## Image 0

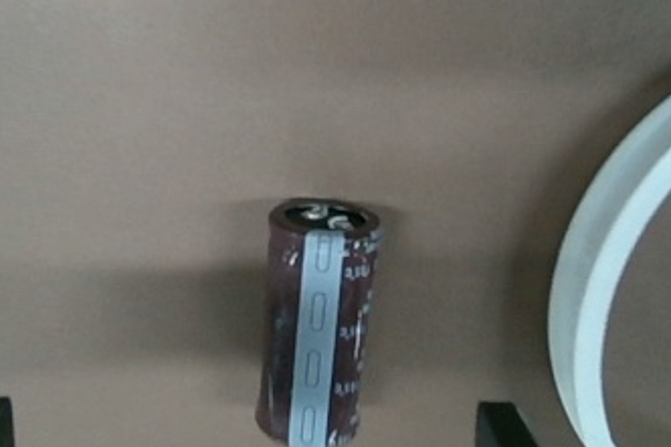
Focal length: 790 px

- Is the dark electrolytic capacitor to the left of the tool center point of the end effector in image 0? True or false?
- false
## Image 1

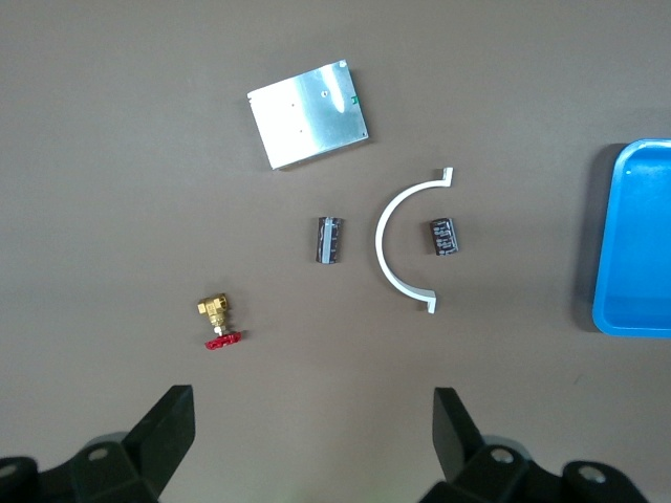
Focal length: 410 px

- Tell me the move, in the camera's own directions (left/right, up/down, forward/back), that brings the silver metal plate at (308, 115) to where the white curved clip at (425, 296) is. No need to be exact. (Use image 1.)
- right: 16cm; down: 23cm; forward: 5cm
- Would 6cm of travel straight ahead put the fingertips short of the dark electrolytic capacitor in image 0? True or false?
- false
